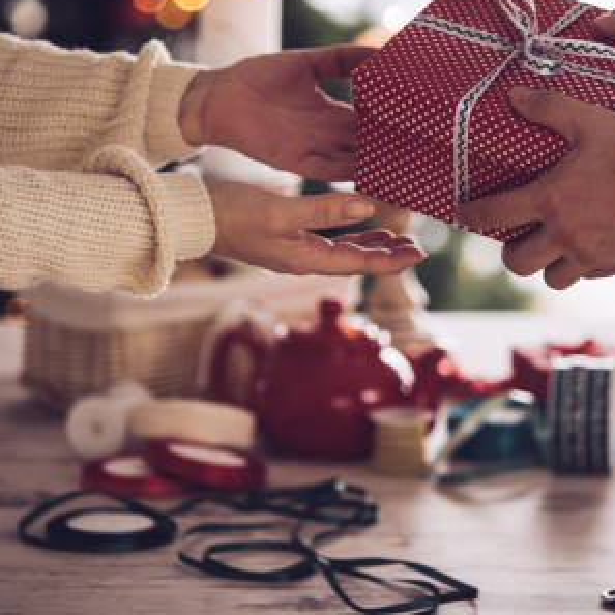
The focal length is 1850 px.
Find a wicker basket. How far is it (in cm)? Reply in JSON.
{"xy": [148, 330], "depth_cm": 153.2}
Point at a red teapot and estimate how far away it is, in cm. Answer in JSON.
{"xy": [321, 384], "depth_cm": 144.1}
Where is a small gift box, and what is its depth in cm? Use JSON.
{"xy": [473, 77], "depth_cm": 123.9}
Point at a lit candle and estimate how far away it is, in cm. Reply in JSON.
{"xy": [235, 42], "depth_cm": 164.9}
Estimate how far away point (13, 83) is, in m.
1.368
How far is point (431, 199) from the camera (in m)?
1.261
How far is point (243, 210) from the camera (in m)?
1.285
